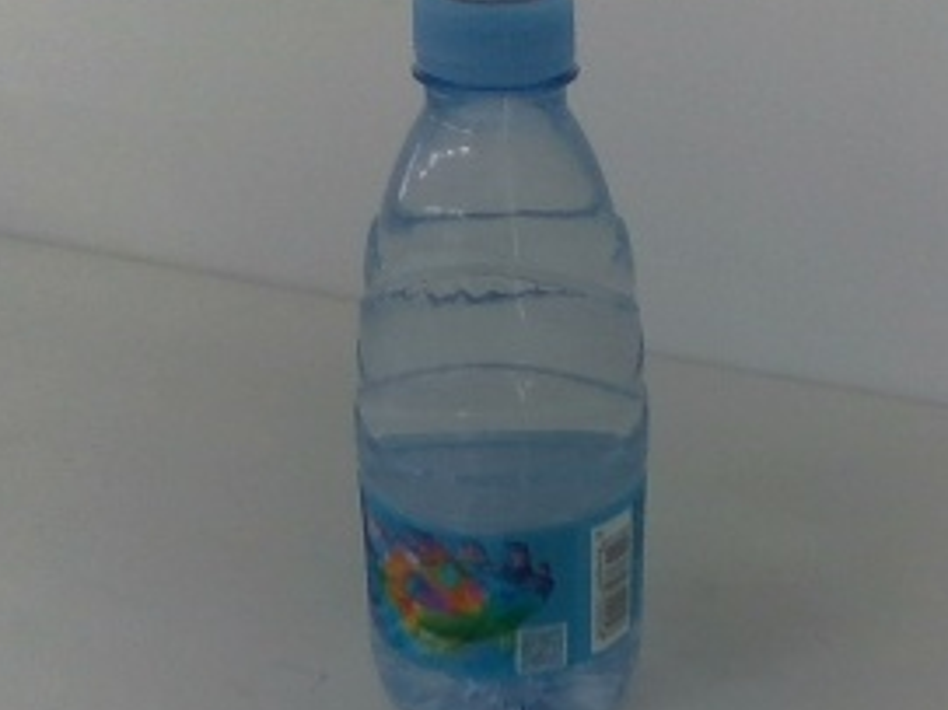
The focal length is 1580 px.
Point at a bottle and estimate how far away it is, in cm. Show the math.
Position in the image: (498, 403)
Edges: (362, 361), (641, 361)
Apparent size = 641 - 362 = 279 px
True size ≈ 5.9 cm
Depth = focal length * true size / apparent size = 1580 * 5.9 / 279 = 33.4 cm
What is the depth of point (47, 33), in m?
0.582
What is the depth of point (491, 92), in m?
0.304
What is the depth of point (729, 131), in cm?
50.9
